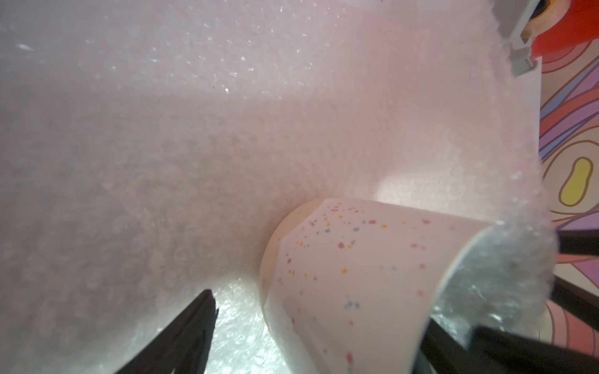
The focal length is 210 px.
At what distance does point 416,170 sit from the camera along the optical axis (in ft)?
0.664

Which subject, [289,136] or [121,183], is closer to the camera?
[121,183]

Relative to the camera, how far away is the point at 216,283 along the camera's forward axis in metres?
0.112

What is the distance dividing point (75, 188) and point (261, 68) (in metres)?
0.100

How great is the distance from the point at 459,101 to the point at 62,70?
32.4 cm

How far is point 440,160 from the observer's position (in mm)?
225

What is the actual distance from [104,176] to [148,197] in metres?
0.017

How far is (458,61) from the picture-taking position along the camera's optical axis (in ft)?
0.782

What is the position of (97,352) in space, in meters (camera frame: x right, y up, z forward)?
(-0.086, -0.067, 0.089)

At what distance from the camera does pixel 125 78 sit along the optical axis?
3.50 inches

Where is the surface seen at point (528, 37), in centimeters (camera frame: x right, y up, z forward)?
(27.4, 16.5, 25.1)

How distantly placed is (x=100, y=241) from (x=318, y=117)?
0.418 ft

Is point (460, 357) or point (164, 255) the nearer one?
point (460, 357)

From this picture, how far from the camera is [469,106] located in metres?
0.256

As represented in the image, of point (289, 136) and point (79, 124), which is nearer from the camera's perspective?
point (79, 124)

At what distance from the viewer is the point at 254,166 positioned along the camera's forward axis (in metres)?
0.120

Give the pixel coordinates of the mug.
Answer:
(356, 275)

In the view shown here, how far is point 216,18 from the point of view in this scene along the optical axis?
0.347ft
